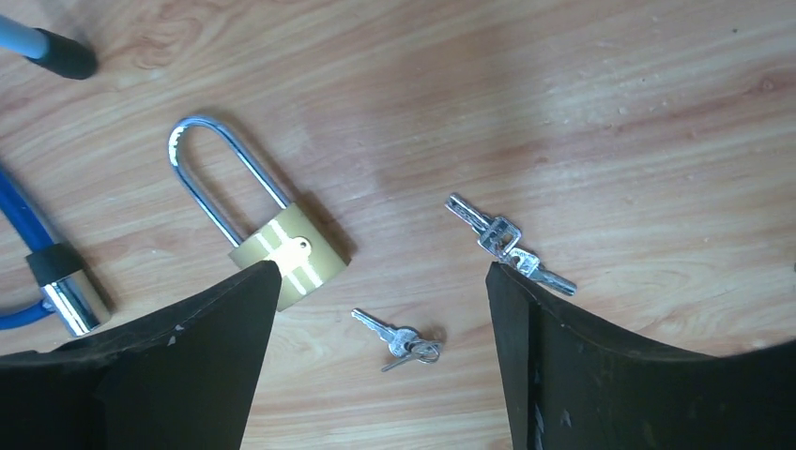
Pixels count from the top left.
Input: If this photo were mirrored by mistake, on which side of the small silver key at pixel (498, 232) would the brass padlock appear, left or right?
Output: right
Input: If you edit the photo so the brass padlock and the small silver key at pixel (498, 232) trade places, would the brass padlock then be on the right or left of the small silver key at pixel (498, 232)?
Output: right
